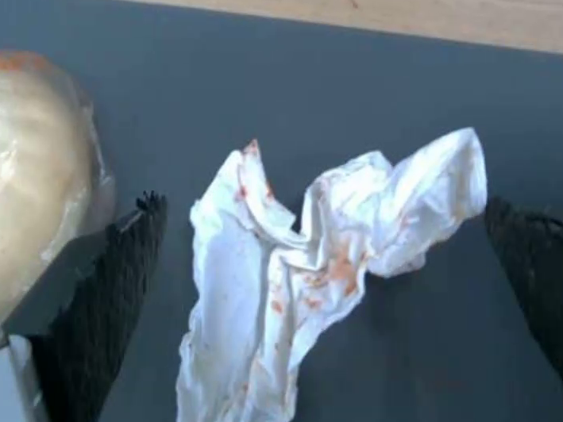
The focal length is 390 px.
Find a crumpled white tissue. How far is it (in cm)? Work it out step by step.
Position in the image: (312, 264)
Opposite edges: (206, 190), (345, 317)
Size in pixels = sqrt((345 - 206)^2 + (317 - 190)^2) = 188 px
Physical size ≈ 6.4 cm
Depth = focal length * physical size / size in pixels = 390 * 6.4 / 188 = 13.3 cm
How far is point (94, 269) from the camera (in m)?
0.085
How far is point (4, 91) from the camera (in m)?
0.137
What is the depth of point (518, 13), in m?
0.237
